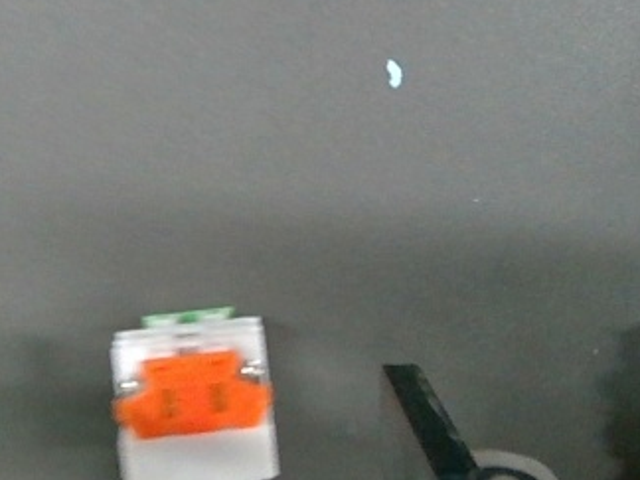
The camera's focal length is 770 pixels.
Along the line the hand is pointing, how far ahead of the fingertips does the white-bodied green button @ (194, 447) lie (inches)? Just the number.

0.7

